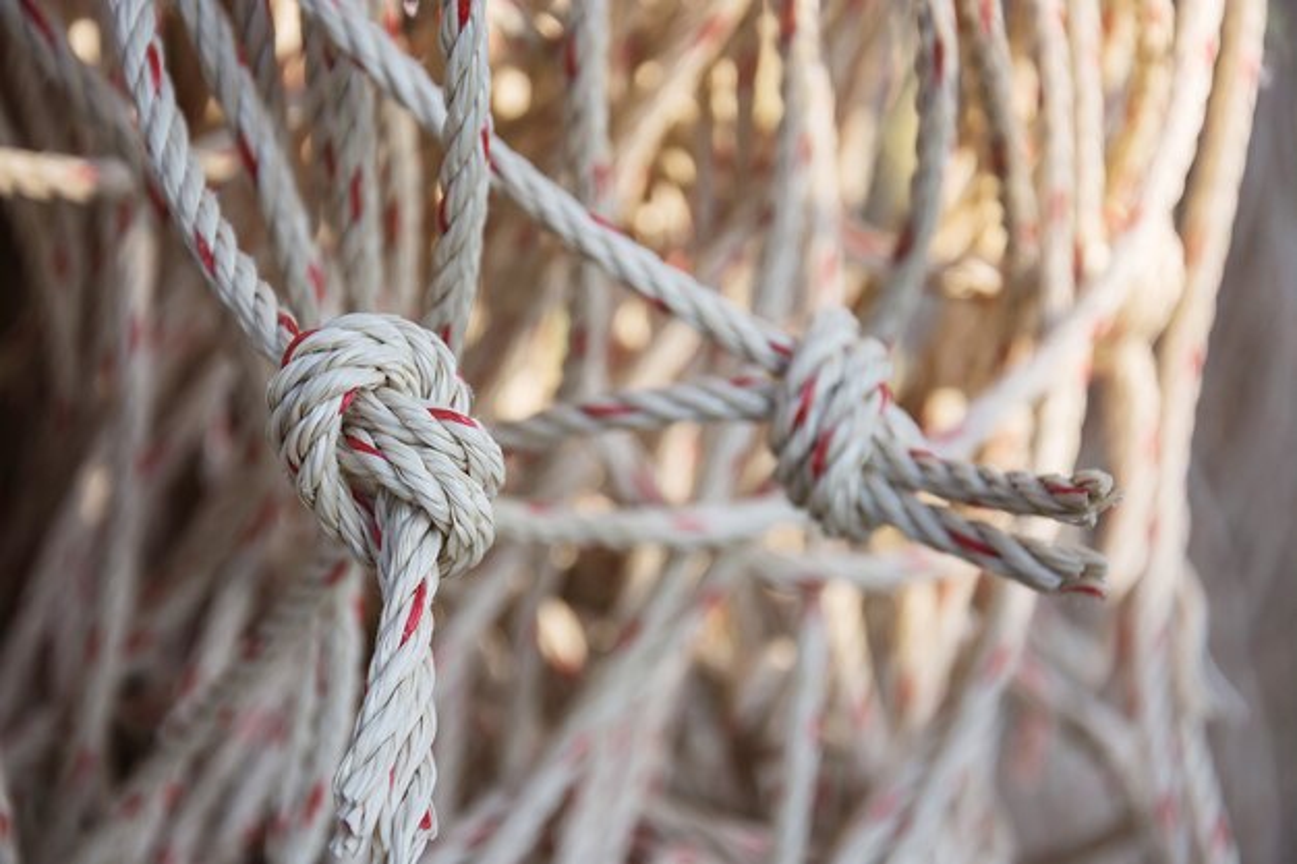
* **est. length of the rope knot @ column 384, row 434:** 5.0 cm.
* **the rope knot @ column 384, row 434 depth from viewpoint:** 41.0 cm.
